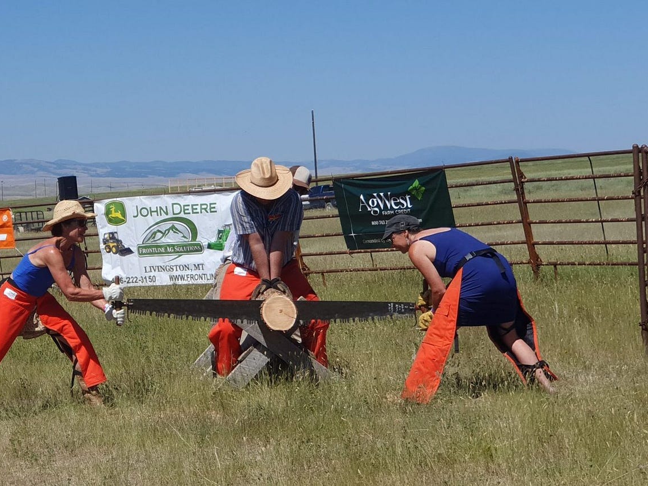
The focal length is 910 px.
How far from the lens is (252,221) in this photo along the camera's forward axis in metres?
7.36

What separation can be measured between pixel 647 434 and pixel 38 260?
4493 millimetres

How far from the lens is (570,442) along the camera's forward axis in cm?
562

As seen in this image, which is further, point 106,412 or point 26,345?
point 26,345

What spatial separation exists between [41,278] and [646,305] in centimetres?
512

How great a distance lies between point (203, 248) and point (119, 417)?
20.7ft

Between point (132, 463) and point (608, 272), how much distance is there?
25.3 feet

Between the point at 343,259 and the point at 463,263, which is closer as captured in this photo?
the point at 463,263

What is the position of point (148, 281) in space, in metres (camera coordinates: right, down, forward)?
(-2.63, 0.58, 13.60)

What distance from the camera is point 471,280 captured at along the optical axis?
6.63 meters

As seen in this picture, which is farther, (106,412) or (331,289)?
(331,289)

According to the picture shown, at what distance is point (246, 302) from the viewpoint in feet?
23.5

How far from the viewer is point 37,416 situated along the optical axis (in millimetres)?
7446

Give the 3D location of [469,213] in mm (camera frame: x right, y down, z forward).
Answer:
(5925, -1190, 37444)

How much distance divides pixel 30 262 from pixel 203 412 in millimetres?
1777

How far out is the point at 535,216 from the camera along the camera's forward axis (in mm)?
33740

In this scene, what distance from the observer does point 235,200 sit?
745 centimetres

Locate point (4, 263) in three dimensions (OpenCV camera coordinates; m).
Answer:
(-9.48, 0.60, 26.89)

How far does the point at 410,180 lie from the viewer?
12409 millimetres

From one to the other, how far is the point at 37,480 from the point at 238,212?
2.63 meters

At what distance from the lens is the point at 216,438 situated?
637 centimetres

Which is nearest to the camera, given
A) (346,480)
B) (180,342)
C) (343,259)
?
(346,480)

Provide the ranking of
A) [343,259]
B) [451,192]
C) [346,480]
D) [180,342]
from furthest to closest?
[451,192]
[343,259]
[180,342]
[346,480]
